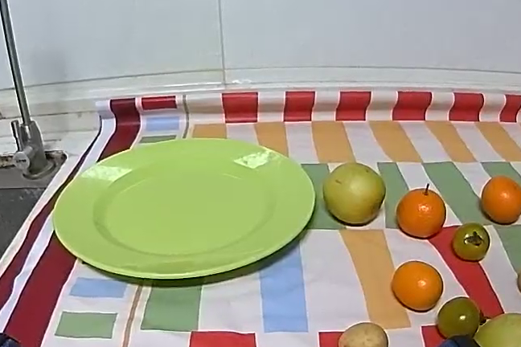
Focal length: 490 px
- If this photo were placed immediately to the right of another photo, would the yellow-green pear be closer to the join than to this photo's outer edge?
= no
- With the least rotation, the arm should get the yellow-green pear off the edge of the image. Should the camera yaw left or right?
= left
